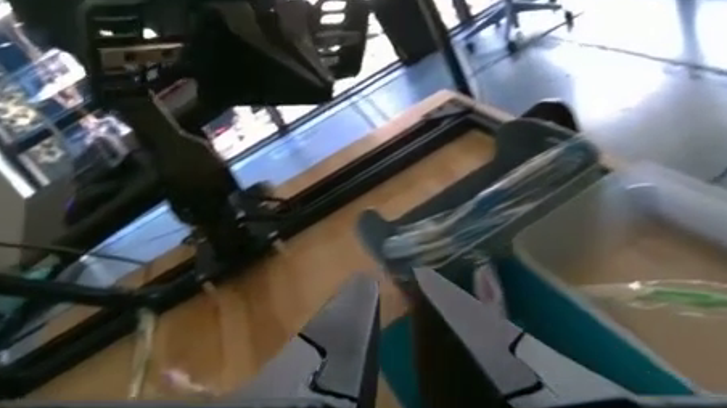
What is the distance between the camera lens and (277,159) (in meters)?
3.532

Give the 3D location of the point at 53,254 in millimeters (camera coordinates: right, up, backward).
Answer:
(-574, -94, -946)

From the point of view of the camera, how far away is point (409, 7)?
351.2 centimetres

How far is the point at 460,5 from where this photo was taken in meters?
3.597

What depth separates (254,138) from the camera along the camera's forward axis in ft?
12.946

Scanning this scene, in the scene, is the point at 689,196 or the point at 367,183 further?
the point at 367,183

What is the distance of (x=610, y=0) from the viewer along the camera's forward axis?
3.236 meters

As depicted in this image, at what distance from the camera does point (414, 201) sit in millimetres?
640

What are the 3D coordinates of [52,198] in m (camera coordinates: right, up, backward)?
(-0.743, 0.014, -1.215)

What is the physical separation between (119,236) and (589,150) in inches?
36.67

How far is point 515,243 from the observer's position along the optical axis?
1.297 ft

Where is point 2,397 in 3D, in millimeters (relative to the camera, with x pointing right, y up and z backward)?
(-471, -253, -663)

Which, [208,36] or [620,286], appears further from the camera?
[620,286]

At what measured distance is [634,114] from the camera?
212.8 centimetres

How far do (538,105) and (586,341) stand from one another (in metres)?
0.339

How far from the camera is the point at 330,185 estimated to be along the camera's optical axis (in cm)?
75.9

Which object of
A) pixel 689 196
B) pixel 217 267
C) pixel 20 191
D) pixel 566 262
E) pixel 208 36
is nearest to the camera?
pixel 208 36

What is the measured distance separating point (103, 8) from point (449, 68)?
2643 millimetres

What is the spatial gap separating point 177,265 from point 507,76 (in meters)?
2.648

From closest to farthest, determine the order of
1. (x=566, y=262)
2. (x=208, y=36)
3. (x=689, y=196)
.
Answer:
(x=208, y=36) < (x=689, y=196) < (x=566, y=262)

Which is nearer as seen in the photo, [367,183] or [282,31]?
[282,31]

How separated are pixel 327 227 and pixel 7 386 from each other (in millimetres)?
466

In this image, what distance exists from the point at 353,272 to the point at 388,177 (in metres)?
0.185
